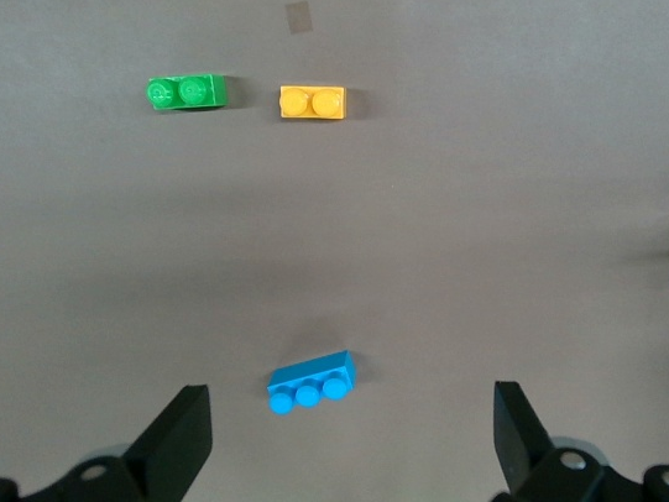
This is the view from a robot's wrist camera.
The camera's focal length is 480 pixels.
If you extend the line from the blue brick @ x=309, y=381 through the green two-stud brick @ x=186, y=93 beyond the green two-stud brick @ x=186, y=93, does it keep heading right or left horizontally?
Answer: left
If you push the green two-stud brick @ x=186, y=93 sideways from its left side, as seen from the camera, does it move away from the gripper or toward the gripper?
Answer: toward the gripper
With scissors working up from the picture's bottom, which of the green two-stud brick @ x=186, y=93 or the blue brick @ x=309, y=381 do they reach first?
Answer: the blue brick
